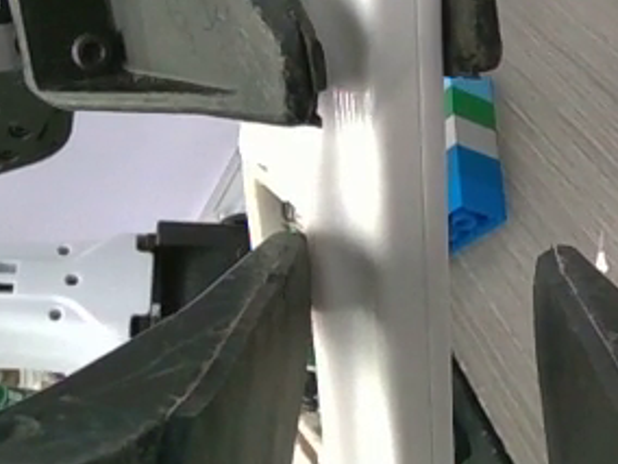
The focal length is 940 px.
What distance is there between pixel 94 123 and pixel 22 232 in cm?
11.1

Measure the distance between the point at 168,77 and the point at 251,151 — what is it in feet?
0.06

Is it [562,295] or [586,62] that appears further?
[586,62]

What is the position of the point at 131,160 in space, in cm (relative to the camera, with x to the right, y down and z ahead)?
(-14.4, -6.1, 80.7)

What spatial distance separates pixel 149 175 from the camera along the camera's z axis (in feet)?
2.68

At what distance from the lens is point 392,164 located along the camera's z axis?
13.4cm

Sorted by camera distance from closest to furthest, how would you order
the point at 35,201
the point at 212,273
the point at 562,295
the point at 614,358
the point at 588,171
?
the point at 614,358 → the point at 562,295 → the point at 588,171 → the point at 212,273 → the point at 35,201

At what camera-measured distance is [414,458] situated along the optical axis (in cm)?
15.8

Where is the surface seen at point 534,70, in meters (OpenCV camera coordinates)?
(0.126, -0.090, 0.508)

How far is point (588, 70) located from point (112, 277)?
0.26 metres

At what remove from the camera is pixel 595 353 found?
0.308ft

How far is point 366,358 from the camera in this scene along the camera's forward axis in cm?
15.1

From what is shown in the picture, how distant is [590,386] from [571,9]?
0.43m

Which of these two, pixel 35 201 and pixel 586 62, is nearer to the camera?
pixel 586 62

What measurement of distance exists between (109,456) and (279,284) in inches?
2.30

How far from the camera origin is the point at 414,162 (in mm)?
135

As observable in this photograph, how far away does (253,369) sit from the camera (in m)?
0.11

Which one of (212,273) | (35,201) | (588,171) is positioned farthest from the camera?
(35,201)

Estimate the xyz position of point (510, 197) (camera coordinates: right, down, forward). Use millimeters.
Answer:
(109, -19, 499)

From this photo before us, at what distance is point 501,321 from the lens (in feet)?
1.58

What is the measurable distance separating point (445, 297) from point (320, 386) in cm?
3.0

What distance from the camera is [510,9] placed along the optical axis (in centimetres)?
54.1

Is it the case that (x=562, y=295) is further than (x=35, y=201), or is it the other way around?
(x=35, y=201)
